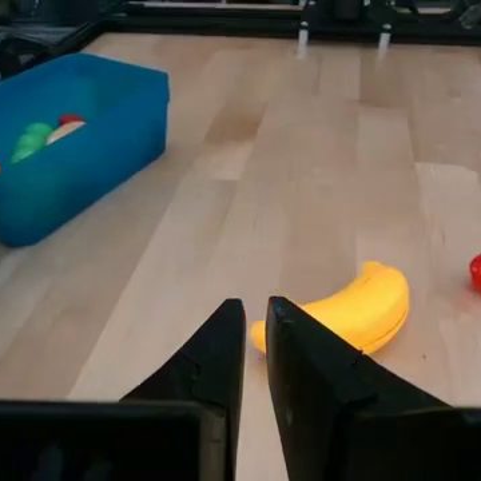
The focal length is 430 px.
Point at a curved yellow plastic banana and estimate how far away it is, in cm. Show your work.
Pixel: (362, 311)
Opposite edges: (349, 286), (387, 341)
Size in the image = sqrt((387 - 349)**2 + (341 - 286)**2) = 67 px
Real size ~ 3.3 cm
Depth = focal length * real size / size in the image = 430 * 3.3 / 67 = 21.2 cm
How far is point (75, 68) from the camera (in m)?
0.41
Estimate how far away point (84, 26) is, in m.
0.64
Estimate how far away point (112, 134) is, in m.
0.33
